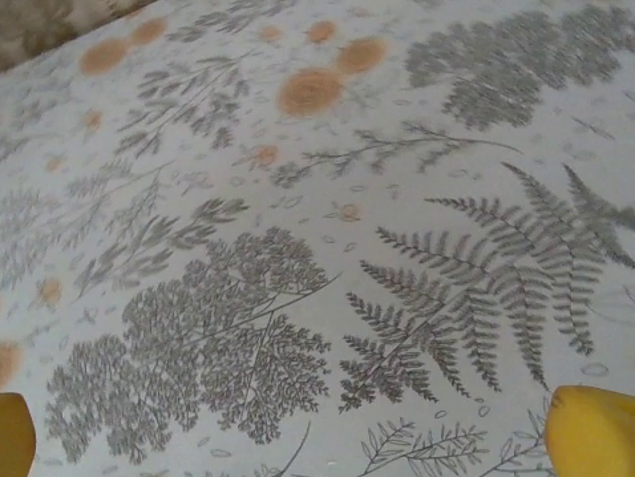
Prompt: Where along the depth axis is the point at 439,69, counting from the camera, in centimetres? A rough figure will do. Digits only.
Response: 31

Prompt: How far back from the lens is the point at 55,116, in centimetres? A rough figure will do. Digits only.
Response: 36

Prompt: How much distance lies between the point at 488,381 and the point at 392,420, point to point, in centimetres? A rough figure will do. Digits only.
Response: 4

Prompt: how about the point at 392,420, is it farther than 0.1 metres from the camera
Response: yep

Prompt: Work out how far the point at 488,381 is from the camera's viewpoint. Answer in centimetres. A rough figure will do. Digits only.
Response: 22

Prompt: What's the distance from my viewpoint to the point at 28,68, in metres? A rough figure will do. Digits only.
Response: 0.40

